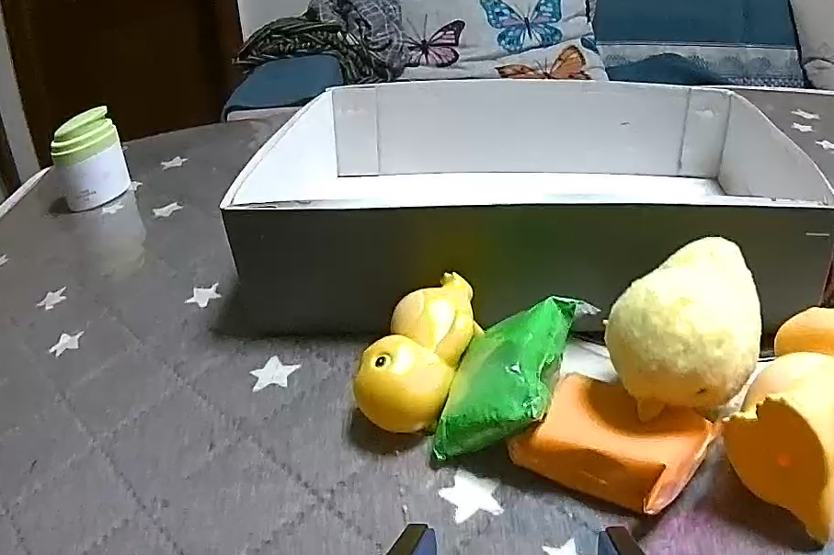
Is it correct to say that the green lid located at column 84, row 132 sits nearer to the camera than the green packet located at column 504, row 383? No
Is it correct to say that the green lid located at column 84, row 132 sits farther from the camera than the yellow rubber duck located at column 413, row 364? Yes
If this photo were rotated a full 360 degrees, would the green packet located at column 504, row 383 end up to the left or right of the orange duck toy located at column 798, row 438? Left
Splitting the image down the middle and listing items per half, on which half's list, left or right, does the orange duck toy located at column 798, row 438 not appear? Left
